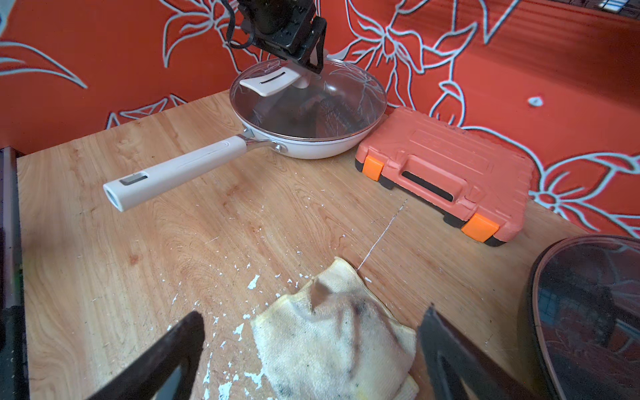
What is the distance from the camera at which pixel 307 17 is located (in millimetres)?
316

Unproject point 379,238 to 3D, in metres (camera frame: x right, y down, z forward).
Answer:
(0.107, 0.064, 0.358)

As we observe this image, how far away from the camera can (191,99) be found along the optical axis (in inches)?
24.80

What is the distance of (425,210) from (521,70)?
27.4cm

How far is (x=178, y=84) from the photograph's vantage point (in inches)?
23.17

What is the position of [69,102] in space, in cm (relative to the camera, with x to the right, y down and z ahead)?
(-51.6, -18.2, 47.2)

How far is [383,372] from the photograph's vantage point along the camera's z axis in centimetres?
23.6

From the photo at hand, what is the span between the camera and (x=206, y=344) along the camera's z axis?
26.0cm

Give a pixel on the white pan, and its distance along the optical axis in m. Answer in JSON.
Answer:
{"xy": [305, 149], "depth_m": 0.376}

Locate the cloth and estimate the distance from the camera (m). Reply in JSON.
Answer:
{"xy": [332, 343], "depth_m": 0.250}

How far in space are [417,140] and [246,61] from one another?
21.46 inches

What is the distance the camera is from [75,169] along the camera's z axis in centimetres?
41.8

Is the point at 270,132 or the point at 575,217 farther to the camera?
the point at 575,217

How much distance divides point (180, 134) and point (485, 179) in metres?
0.604

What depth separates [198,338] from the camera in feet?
0.293

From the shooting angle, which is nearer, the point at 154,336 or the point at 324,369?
the point at 324,369

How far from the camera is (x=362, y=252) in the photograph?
0.341 metres

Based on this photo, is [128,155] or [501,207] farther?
[128,155]

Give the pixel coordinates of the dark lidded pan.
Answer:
(589, 318)

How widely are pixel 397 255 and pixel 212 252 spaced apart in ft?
0.913
